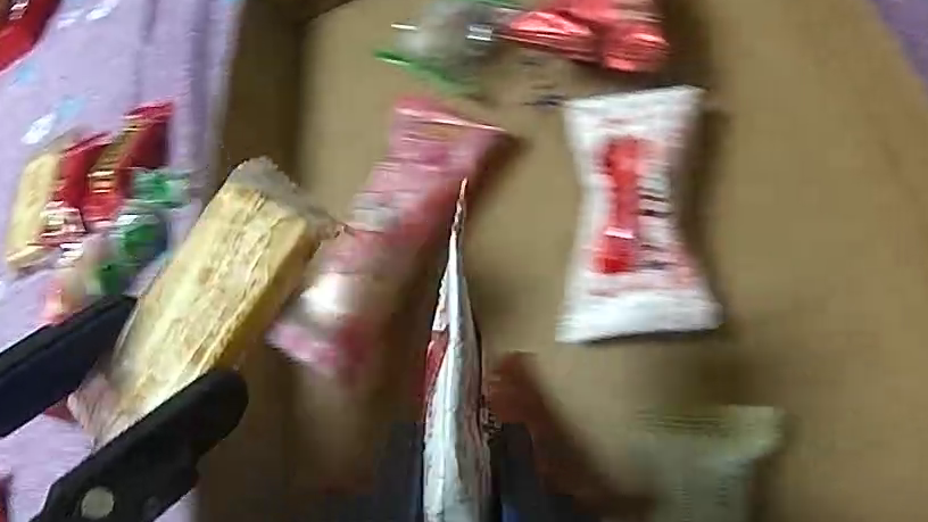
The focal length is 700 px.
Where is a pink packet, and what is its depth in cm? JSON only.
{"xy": [359, 276], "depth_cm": 20.9}
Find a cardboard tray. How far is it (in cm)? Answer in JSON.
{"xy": [916, 502], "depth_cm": 13.5}
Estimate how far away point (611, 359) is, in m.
0.183
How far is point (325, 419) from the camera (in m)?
0.213
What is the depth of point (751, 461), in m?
0.155
